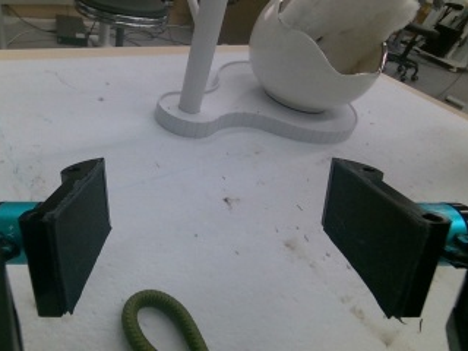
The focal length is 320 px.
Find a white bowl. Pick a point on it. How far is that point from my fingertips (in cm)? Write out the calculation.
Where the fingertips would meet: at (215, 196), depth ≈ 11.4 cm
White bowl: at (299, 78), depth ≈ 29.6 cm
Ahead = object depth − fingertip depth = 29.6 − 11.4 = 18.2 cm
Right of the fingertips ≈ 9.3 cm
Down from the fingertips ≈ -9.9 cm
Straight-line distance = √(ahead² + right² + down²) = √(18.2² + 9.3² + (-9.9)²) = 22.7 cm
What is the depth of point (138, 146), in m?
0.25
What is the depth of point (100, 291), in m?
0.15
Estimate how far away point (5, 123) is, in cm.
23.8
